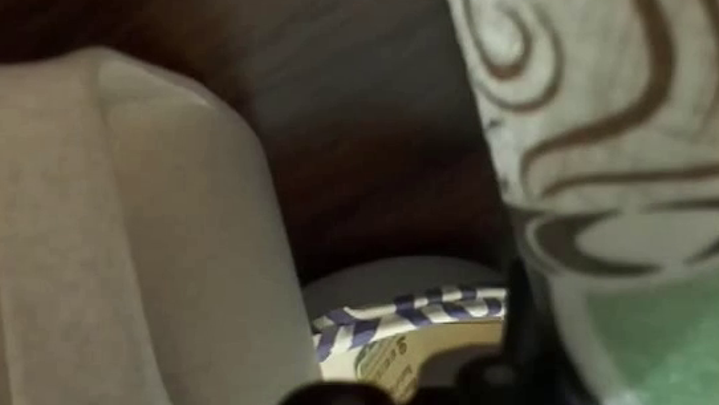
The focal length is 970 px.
**Need depth of the point at 650,343 from the camera. In centimetres, please. Answer in a sentence.**
The depth of the point at 650,343 is 11.6 cm.

**Please verify whether the lens is less than 20 cm from the point at 364,148. (yes/no)**
No.

**What distance is the point at 638,223 from the camera at in centimetres? Answer in a sentence.**
The depth of the point at 638,223 is 10.4 cm.

**What's the distance from my viewpoint to the point at 539,384 in centimetres? Answer in a sentence.**
Along the camera's viewing axis, the point at 539,384 is 11.9 cm out.

**delta depth the point at 319,320 vs the point at 81,271 in centimetres? Answer in a sentence.**
The front-to-back separation from the point at 81,271 back to the point at 319,320 is 9.5 cm.

**Estimate how far from the lens the point at 121,101 is. In centimetres, please. Answer in a sentence.**
Seen from the camera, the point at 121,101 lies at a depth of 20.3 cm.

**Distance of the point at 638,223 relative to the point at 121,101 in centimetres? Answer in a sentence.**
The distance of the point at 121,101 from the point at 638,223 is about 12.7 cm.

